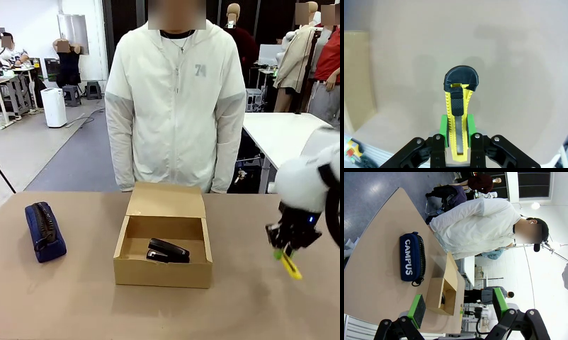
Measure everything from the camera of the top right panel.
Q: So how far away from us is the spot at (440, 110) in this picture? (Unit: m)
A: 0.229 meters.
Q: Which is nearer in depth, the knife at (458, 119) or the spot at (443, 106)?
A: The knife at (458, 119).
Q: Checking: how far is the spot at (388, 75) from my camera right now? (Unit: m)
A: 0.216 meters.
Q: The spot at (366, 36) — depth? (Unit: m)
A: 0.187 meters.
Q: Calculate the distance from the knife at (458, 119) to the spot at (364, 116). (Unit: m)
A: 0.206 meters.
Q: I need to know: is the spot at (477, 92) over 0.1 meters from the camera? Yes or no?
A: Yes.
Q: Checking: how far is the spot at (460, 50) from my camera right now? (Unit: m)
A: 0.190 meters.
